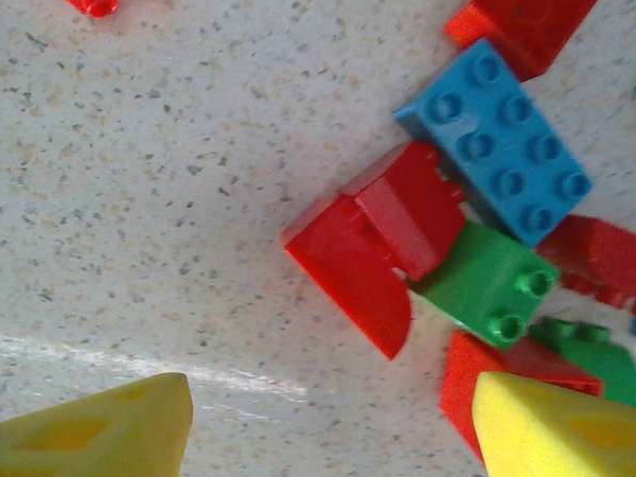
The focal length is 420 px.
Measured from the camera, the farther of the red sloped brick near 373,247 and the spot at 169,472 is the red sloped brick near 373,247.
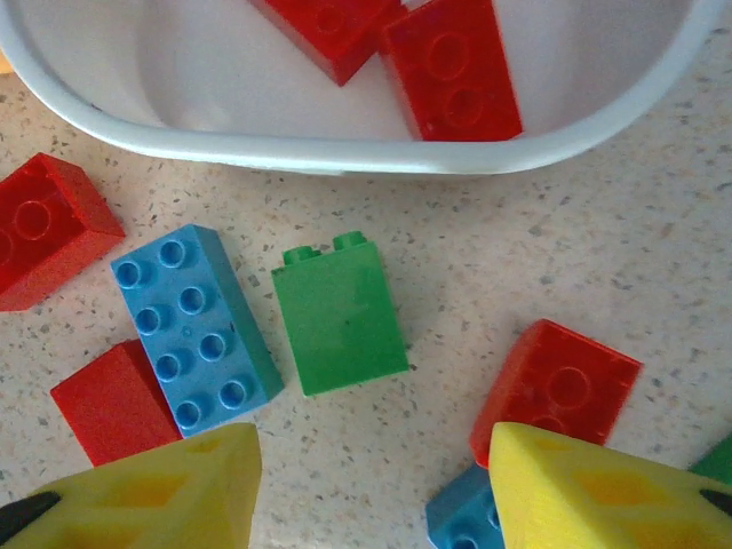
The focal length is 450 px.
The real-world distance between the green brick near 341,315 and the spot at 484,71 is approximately 8.3 centimetres.
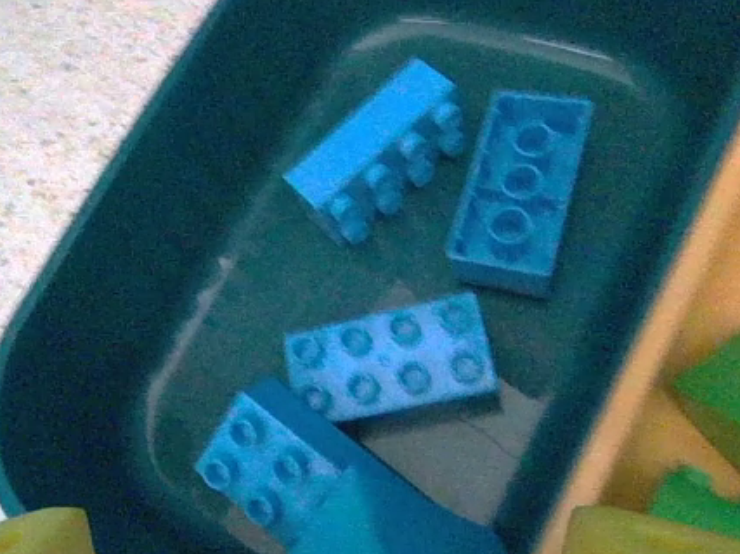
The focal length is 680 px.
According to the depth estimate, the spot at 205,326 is 25.2 centimetres from the camera.
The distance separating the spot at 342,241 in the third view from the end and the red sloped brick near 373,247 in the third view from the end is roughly 0.9 centimetres.
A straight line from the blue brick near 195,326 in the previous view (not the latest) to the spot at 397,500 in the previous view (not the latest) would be 9.2 centimetres long.
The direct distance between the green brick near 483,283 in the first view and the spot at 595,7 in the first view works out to 11.2 centimetres.
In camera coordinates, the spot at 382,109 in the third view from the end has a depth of 14.4 centimetres.
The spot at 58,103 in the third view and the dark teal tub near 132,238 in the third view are 14.6 centimetres apart.
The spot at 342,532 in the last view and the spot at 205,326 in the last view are 11.5 centimetres apart.
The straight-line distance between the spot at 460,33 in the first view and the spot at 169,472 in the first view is 14.6 centimetres.
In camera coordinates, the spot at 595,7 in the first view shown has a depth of 14.8 centimetres.
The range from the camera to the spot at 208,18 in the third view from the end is 13.3 centimetres.
